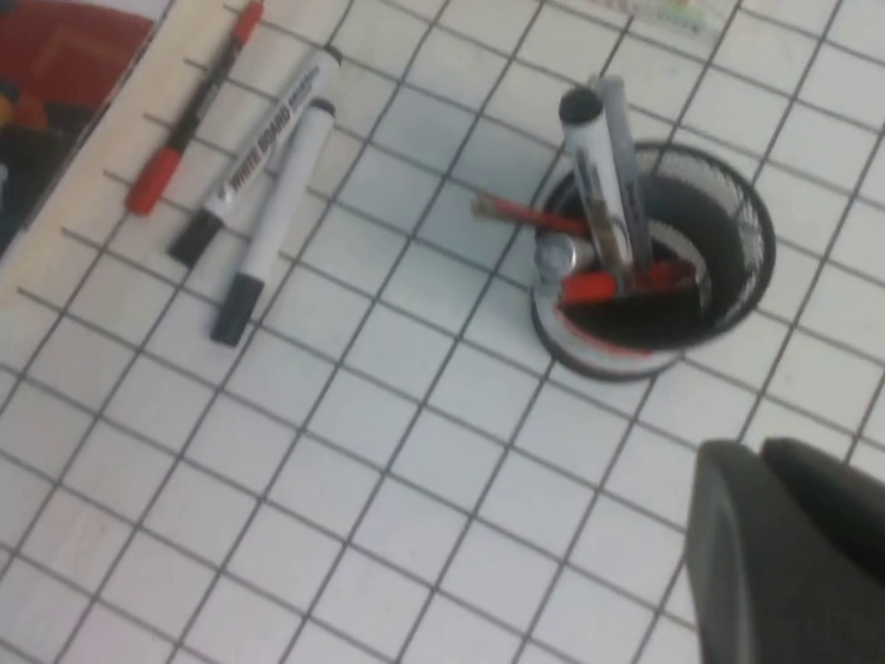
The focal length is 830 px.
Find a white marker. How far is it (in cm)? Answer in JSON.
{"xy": [318, 121], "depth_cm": 45.3}
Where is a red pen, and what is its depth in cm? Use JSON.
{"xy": [148, 187], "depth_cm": 44.6}
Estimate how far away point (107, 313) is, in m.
0.441
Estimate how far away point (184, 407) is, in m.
0.427
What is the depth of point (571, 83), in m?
0.452
